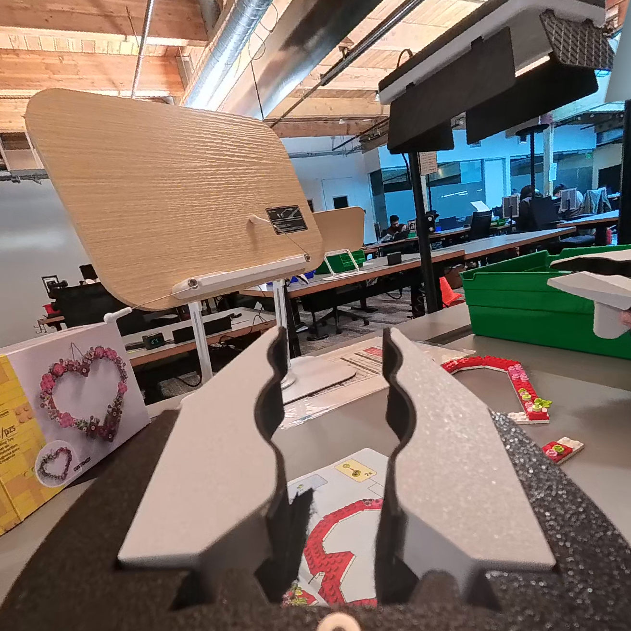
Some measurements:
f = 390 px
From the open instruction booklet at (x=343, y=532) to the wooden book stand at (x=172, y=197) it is 413 mm.
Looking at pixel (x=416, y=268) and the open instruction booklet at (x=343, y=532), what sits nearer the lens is the open instruction booklet at (x=343, y=532).
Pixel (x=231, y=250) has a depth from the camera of 517 mm.
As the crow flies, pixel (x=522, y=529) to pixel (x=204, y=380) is 503 mm.
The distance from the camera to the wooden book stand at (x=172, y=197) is 484 mm.
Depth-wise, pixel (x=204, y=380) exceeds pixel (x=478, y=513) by 462 mm.
